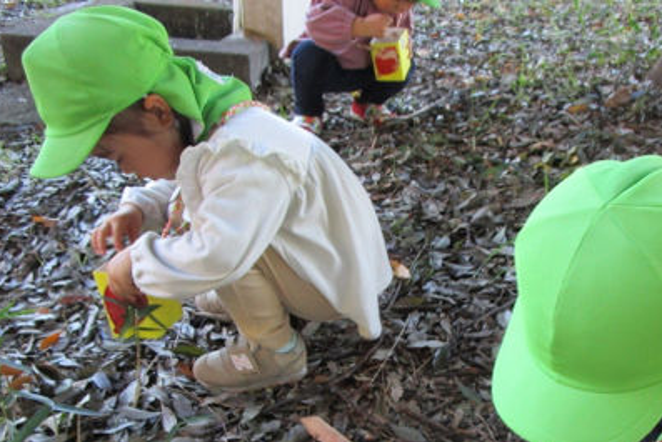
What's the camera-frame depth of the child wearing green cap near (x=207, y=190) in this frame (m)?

1.081

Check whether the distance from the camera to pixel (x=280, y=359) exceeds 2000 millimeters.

No

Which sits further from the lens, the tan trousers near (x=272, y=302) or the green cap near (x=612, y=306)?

tan trousers

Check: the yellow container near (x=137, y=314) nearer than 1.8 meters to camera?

Yes

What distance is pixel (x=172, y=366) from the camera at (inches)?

50.6

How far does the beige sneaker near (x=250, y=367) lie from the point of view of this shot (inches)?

48.3

